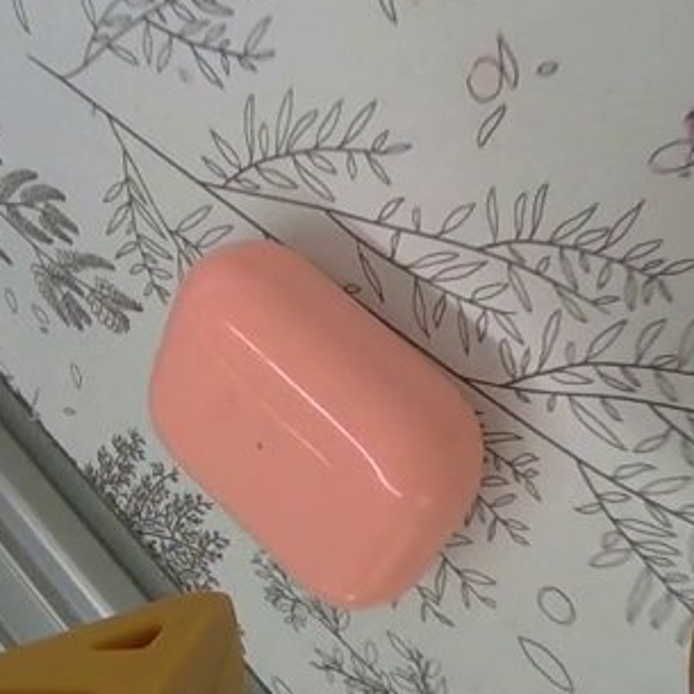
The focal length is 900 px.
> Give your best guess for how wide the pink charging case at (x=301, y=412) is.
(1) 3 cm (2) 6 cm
(2)
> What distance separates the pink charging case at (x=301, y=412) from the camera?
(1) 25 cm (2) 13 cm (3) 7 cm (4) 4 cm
(2)
